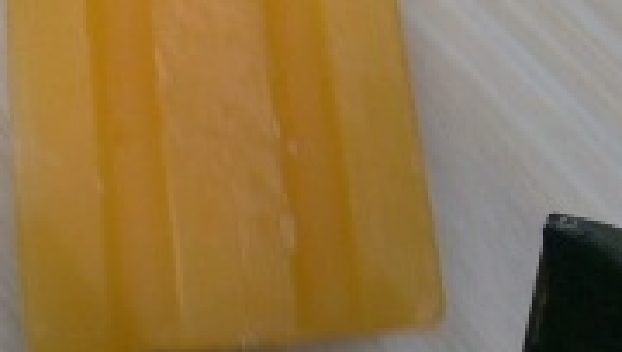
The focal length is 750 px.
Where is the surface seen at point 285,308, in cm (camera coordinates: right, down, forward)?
(-0.5, 2.2, 12.4)

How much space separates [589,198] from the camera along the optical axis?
175 millimetres

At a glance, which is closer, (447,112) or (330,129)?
(330,129)

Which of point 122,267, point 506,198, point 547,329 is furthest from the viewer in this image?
point 506,198

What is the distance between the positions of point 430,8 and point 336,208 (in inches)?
2.61

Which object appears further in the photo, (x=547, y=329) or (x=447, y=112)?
(x=447, y=112)

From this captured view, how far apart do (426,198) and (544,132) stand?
5.2cm

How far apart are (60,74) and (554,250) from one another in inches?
3.15

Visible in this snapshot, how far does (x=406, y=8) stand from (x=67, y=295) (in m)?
0.100

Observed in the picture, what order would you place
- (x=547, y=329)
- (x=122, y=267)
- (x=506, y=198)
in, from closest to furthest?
(x=547, y=329)
(x=122, y=267)
(x=506, y=198)

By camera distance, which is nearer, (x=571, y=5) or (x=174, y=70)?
(x=174, y=70)

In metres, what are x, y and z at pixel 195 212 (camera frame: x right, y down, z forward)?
(-0.019, 0.006, 0.123)

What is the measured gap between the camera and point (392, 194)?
0.438ft

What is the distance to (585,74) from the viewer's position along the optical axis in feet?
0.596

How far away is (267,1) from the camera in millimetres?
135

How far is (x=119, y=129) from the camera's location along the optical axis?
0.124m

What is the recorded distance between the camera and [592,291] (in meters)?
0.091

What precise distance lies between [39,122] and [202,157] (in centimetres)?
2.8

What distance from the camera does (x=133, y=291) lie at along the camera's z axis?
11.8 cm

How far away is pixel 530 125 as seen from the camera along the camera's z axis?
17.6 centimetres

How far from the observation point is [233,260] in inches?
4.85

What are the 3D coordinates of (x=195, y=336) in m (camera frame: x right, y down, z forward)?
(-0.019, 0.026, 0.120)

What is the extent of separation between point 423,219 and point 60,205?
62 millimetres
